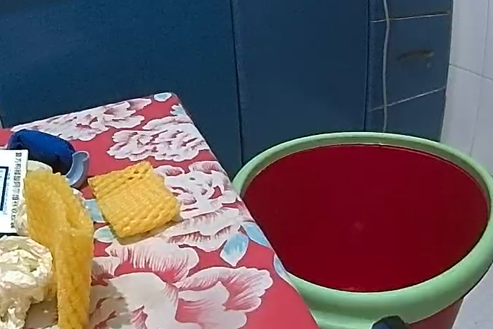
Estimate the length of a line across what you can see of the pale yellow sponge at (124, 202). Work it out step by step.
Actual size ~ 5.4 cm
Edge pixels: (101, 212), (166, 186)
Size in the image = sqrt((166 - 101)**2 + (212 - 186)**2) = 70 px
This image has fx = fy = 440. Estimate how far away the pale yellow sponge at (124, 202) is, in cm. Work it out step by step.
Distance from the camera = focal length * actual size / size in the image = 440 * 5.4 / 70 = 33.9 cm
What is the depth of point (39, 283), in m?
0.245
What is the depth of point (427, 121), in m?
1.212
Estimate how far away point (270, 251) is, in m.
0.294
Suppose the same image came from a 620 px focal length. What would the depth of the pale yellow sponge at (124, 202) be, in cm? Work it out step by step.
Distance from the camera = focal length * actual size / size in the image = 620 * 5.4 / 70 = 47.8 cm
